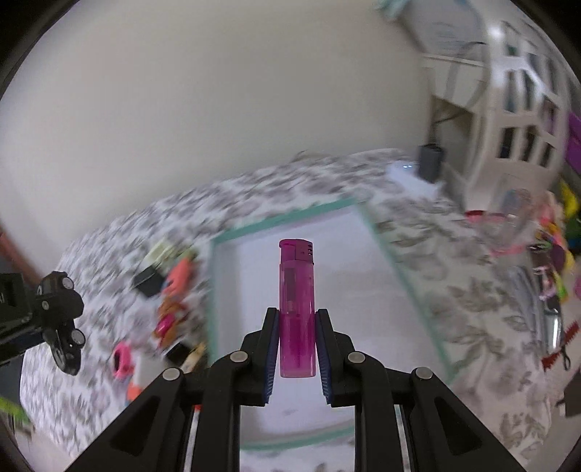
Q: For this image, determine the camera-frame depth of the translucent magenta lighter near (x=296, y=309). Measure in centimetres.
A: 12.1 centimetres
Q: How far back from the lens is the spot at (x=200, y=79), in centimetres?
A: 35.6 centimetres
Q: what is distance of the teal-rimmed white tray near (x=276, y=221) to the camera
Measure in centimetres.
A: 34.4 centimetres
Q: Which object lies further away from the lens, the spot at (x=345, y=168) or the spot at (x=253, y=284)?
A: the spot at (x=345, y=168)
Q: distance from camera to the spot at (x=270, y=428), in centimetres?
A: 17.8 centimetres
